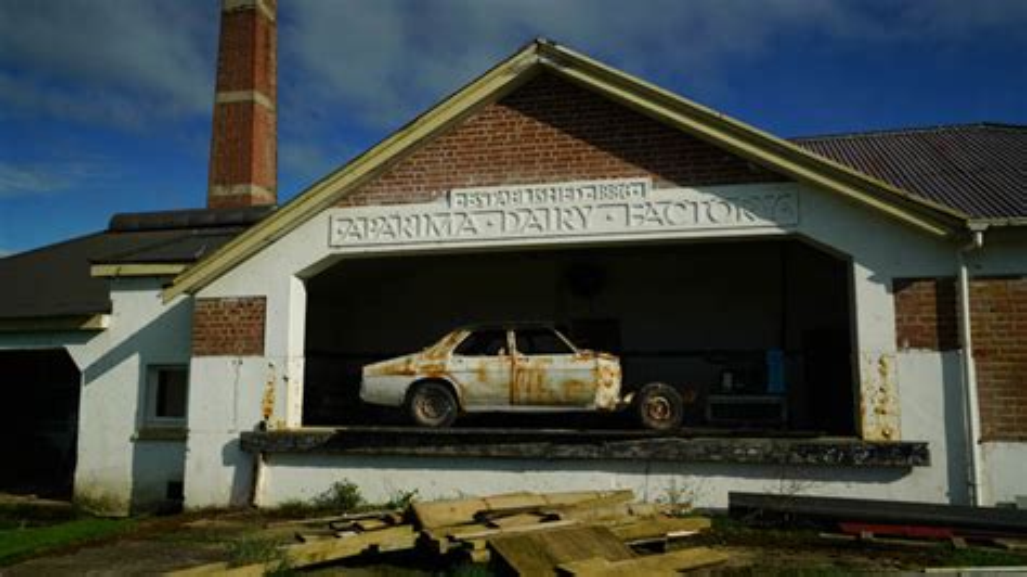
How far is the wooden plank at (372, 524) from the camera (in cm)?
761.7
